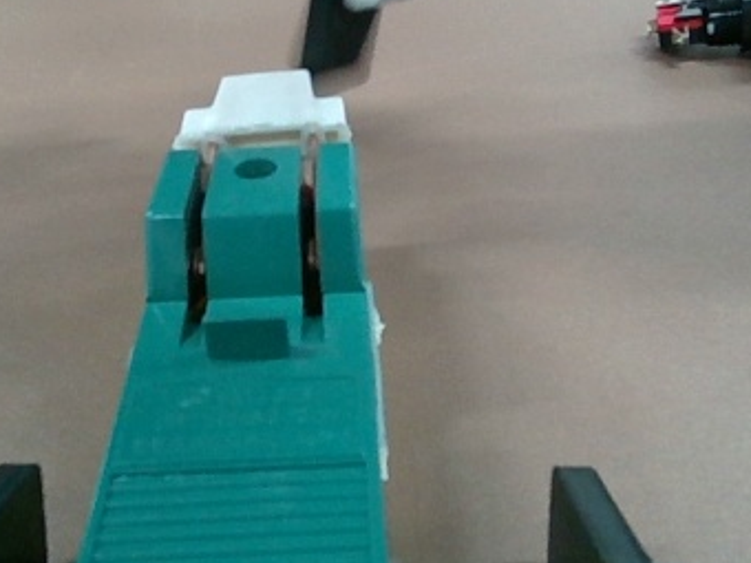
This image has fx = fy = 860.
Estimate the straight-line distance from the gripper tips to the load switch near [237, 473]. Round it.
About 4 centimetres.
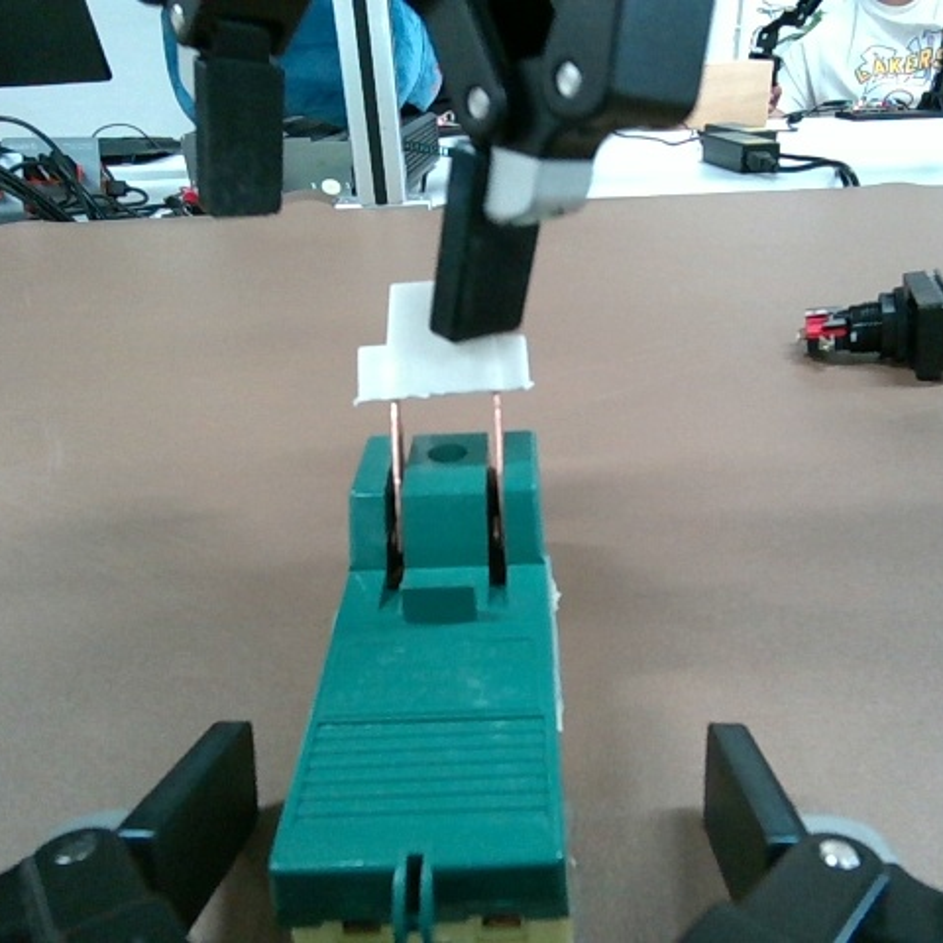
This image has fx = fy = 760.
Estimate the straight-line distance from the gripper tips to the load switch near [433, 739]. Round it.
About 4 centimetres.
